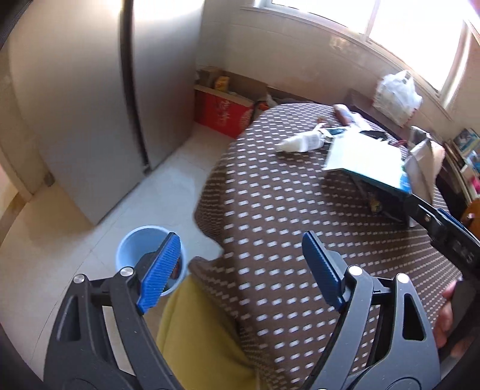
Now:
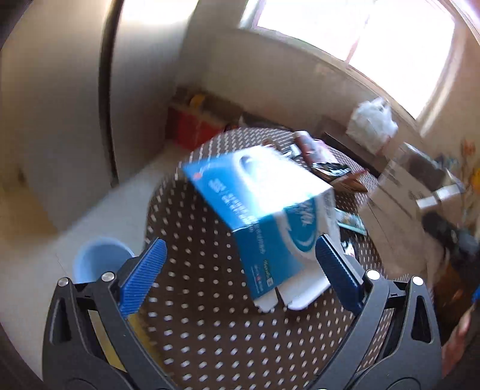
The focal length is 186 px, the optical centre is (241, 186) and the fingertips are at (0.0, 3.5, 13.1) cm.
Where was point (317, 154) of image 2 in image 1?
[358, 126]
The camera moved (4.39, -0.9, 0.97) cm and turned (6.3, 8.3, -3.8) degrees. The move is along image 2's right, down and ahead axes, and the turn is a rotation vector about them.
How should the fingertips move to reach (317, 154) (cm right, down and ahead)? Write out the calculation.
Same point in image 1: (358, 126)
Lens distortion: too large to triangulate
Depth by eye ≈ 33.5 cm
Right of the camera ≈ 14.7 cm
Down from the camera ≈ -6.1 cm
Offset = (right, down, depth) - fingertips = (14.7, -6.1, 33.5) - (0.0, 3.5, 13.1) = (14.7, -9.6, 20.4) cm
Between the fingers? no
